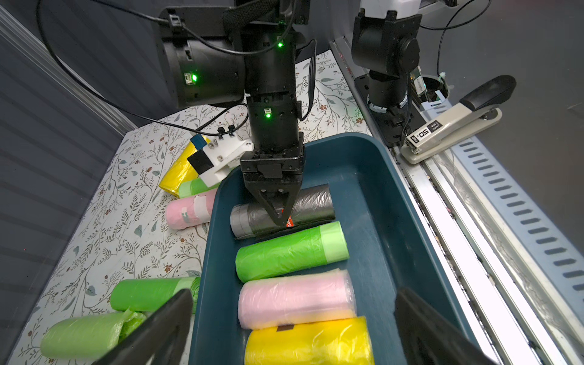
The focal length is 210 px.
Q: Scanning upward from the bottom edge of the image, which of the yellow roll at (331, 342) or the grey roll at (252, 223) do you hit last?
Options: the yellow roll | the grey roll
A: the grey roll
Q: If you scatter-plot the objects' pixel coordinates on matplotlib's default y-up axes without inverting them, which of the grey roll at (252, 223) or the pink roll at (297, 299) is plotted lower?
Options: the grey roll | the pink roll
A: the grey roll
